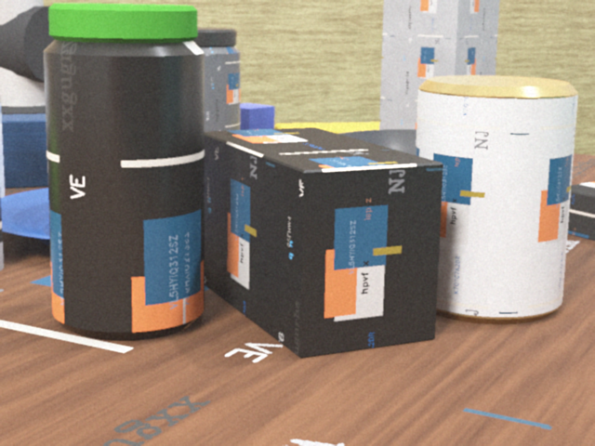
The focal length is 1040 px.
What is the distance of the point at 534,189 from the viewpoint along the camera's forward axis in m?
0.47

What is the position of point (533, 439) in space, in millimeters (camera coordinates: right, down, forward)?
(81, 74, 358)

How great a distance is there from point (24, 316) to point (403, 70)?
46.7cm

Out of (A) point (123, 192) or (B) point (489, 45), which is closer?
(A) point (123, 192)

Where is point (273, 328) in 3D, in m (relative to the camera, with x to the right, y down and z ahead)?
(-0.010, 0.046, 0.455)

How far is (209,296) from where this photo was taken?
518 mm

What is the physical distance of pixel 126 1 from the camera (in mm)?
3031

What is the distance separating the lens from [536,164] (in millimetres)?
464

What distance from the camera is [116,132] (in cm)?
42.4

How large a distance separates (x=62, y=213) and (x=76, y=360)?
0.208 ft

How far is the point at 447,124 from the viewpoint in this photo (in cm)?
46.9

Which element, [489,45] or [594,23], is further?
[594,23]

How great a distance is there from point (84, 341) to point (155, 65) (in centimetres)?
12.3

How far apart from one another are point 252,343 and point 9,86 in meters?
0.66

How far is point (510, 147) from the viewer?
46.0cm

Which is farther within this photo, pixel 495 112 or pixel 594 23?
pixel 594 23

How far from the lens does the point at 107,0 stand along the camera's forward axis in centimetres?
300.7
